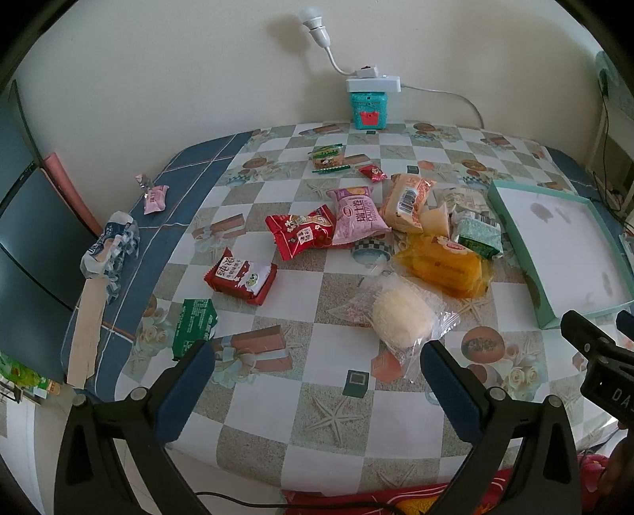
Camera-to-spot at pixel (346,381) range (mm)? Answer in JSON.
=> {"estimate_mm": 202}
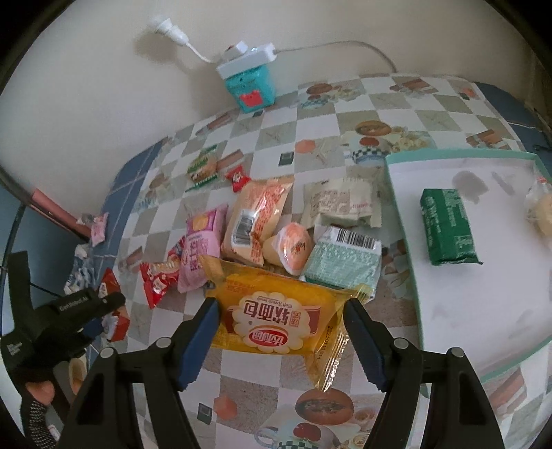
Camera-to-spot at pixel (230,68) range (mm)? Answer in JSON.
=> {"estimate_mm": 288}
